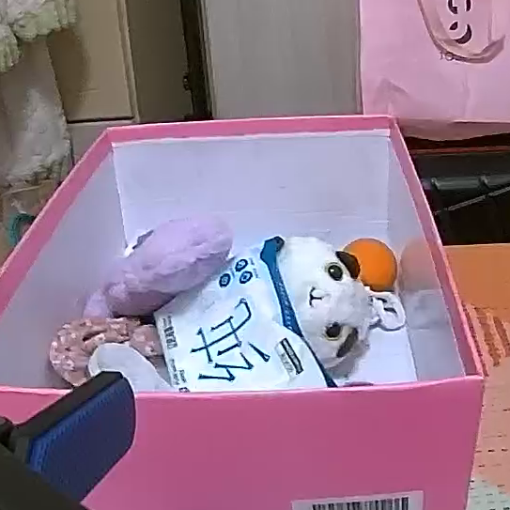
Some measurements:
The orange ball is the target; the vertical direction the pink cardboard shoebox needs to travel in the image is up.
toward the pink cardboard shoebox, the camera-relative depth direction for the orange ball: closer
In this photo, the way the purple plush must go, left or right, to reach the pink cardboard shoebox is right.
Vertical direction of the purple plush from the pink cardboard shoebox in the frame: up
